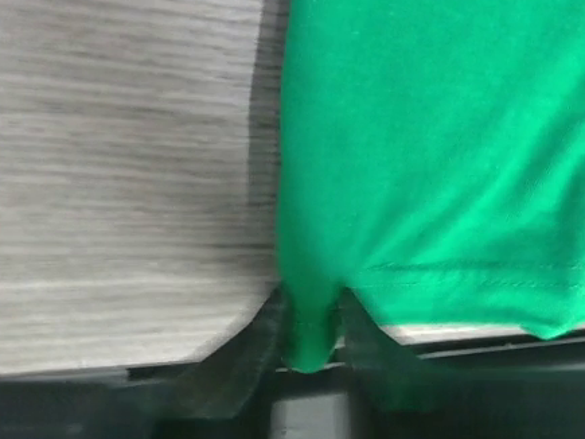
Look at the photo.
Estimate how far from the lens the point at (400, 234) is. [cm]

about 14.3cm

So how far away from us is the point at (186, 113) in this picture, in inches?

about 4.6in

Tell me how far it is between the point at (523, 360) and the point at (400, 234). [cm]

about 10.0cm

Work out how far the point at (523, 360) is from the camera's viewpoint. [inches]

about 7.9in

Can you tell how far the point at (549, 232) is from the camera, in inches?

about 6.1in

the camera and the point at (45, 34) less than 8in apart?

yes

